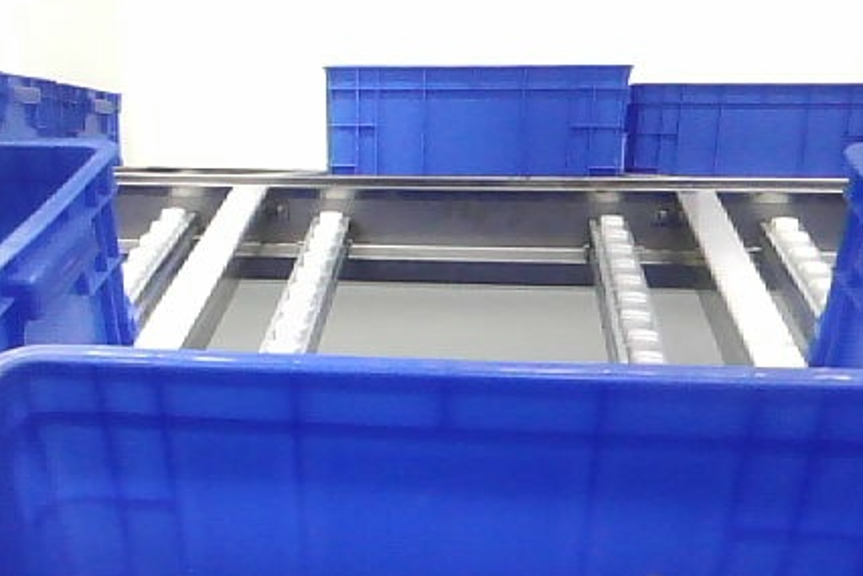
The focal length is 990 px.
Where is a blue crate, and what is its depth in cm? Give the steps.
Position in the image: (398, 120)
Endpoints: (329, 120), (624, 120)
Size in pixels = 624 - 329 = 295 px
Real size ≈ 39.3 cm
Distance = focal length · real size / size in pixels = 990 · 39.3 / 295 = 131.9 cm
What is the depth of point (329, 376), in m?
0.441
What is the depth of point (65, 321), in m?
0.661
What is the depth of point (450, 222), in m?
1.050
